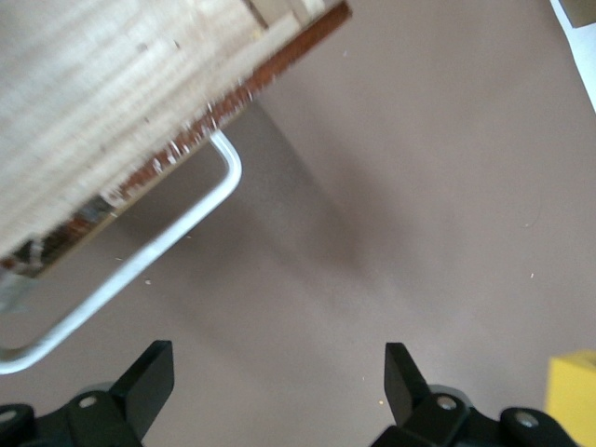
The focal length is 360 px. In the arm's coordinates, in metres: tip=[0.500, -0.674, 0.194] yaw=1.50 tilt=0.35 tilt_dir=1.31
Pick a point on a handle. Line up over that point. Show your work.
Handle: pixel (15, 360)
Where the gripper would land: (219, 263)
Gap right in the image: about -0.117 m
Gap up in the image: about -0.001 m
Image right, in the arm's axes = (cos(yaw), sin(yaw)) = (cos(1.50), sin(1.50)) = (0.071, 0.997)
Image up, in the arm's axes = (-sin(yaw), cos(yaw)) = (-0.997, 0.071)
Move = gap right * image right + gap up * image up = -0.117 * (0.071, 0.997) + (-0.001) * (-0.997, 0.071) = (-0.007, -0.117) m
Goal = tip + move = (0.500, -0.674) + (-0.007, -0.117) = (0.493, -0.791) m
Distance to move = sqrt((-0.007)^2 + (-0.117)^2) = 0.117 m
Lined up before moving (within 0.02 m)? 0.117 >= 0.02, so no
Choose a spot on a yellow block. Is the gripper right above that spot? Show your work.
Yellow block: pixel (570, 405)
Where the gripper would land: (219, 263)
Gap right in the image: about 0.176 m
Gap up in the image: about -0.056 m
Image right, in the arm's axes = (cos(yaw), sin(yaw)) = (cos(1.50), sin(1.50)) = (0.071, 0.997)
Image up, in the arm's axes = (-sin(yaw), cos(yaw)) = (-0.997, 0.071)
Move = gap right * image right + gap up * image up = 0.176 * (0.071, 0.997) + (-0.056) * (-0.997, 0.071) = (0.068, 0.171) m
Goal = tip + move = (0.500, -0.674) + (0.068, 0.171) = (0.568, -0.503) m
Distance to move = sqrt(0.068^2 + 0.171^2) = 0.184 m
Lined up (within 0.02 m)? 0.184 >= 0.02, so no
